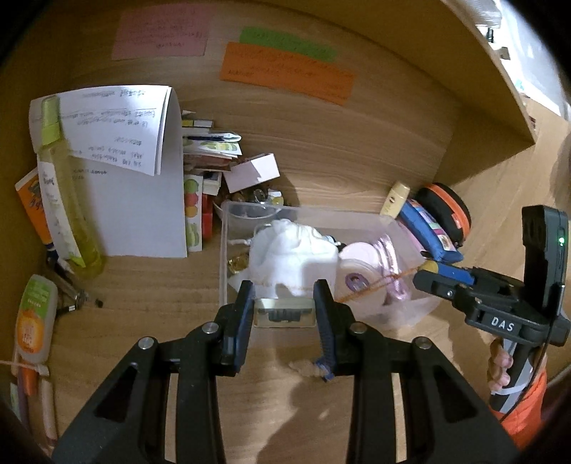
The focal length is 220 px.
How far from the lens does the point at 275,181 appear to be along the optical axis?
0.379 meters

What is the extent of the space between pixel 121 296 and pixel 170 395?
0.129m

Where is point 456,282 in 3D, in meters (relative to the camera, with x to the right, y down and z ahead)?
(0.144, 0.043, 0.140)

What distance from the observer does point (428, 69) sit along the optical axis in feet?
0.864

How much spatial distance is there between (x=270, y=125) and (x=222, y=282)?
9.93 inches

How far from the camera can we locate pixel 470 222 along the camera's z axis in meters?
0.350

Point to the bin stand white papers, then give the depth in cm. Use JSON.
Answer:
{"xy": [143, 200], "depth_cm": 20.6}

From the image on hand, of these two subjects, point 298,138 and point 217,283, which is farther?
point 298,138

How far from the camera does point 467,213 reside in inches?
13.72

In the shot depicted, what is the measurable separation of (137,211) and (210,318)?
14.8cm

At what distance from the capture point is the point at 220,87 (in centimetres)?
25.5

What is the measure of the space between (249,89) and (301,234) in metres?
0.233

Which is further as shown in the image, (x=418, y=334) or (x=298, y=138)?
(x=298, y=138)

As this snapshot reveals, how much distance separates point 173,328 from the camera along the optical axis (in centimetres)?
19.2

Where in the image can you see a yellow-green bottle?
[61, 200]

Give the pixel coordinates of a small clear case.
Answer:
(284, 314)

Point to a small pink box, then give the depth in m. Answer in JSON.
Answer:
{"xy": [253, 171], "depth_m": 0.283}

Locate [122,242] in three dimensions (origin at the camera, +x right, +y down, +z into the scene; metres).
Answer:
(-0.212, 0.015, 0.228)

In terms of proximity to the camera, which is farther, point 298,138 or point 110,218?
point 298,138

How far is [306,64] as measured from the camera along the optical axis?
0.848 ft

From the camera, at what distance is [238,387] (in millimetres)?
164
